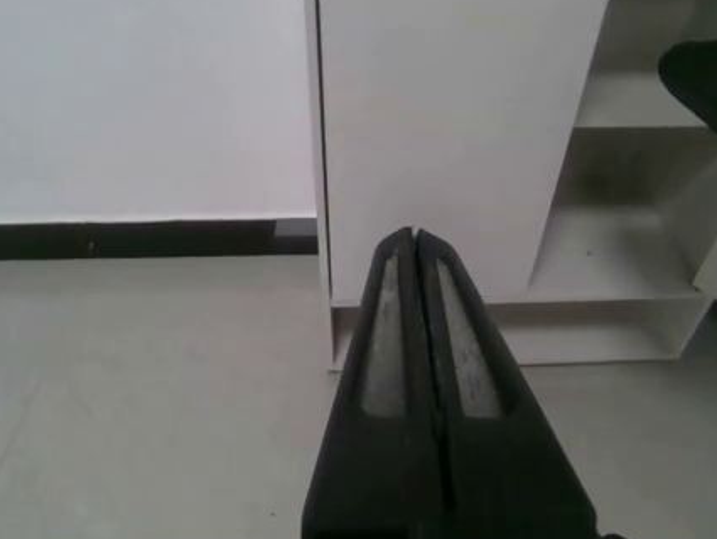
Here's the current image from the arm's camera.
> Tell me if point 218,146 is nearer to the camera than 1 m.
yes
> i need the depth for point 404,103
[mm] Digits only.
466
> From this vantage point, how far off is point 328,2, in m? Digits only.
0.408
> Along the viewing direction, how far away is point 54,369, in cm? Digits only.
70.3
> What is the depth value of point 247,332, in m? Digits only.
0.749
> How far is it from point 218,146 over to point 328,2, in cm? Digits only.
37.6
